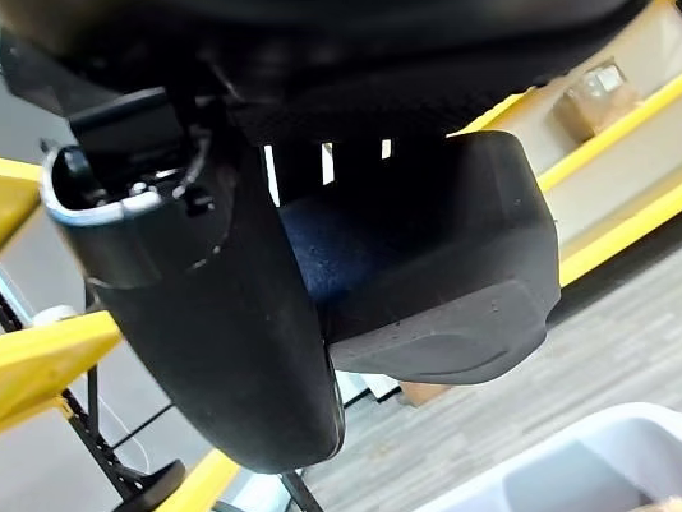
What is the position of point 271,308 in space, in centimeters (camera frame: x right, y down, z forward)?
(-1.2, 0.9, 6.2)

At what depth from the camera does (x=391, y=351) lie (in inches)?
3.41

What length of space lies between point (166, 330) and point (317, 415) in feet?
0.116

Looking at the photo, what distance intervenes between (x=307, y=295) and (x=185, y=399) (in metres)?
0.029

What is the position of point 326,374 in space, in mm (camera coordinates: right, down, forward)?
(-3, 24, 77)

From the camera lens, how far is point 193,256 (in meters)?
0.053

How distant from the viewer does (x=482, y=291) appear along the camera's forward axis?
8.0 cm

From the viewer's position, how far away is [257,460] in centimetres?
7.9

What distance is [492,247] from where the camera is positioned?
0.263 feet

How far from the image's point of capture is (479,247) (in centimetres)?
8.0

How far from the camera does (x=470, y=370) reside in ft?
0.346

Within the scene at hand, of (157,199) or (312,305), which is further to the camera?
(312,305)

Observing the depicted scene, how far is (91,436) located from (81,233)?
984mm

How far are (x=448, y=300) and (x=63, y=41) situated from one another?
0.073 m

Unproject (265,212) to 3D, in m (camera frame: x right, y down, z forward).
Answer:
(-0.012, -0.007, 0.062)

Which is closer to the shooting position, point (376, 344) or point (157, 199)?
point (157, 199)

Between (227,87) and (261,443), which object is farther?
(261,443)

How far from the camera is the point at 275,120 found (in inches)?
2.33

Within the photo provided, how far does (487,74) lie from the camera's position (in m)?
0.054

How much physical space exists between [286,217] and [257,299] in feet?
0.112
